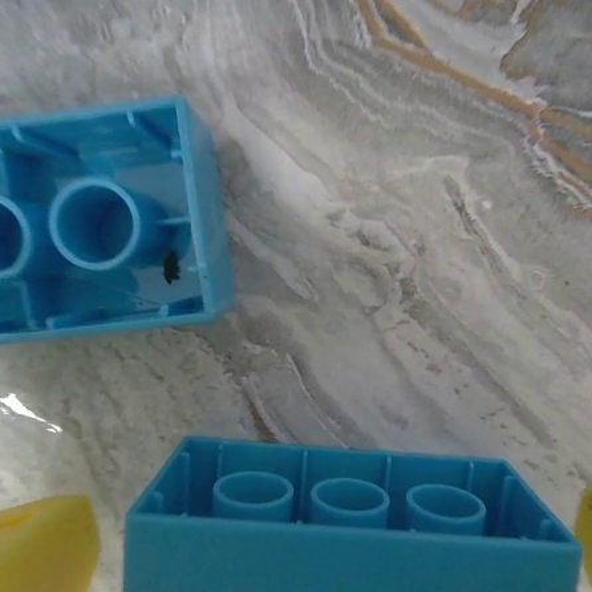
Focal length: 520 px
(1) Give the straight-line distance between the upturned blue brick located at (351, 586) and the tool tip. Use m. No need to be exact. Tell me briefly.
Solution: Roughly 0.02 meters.
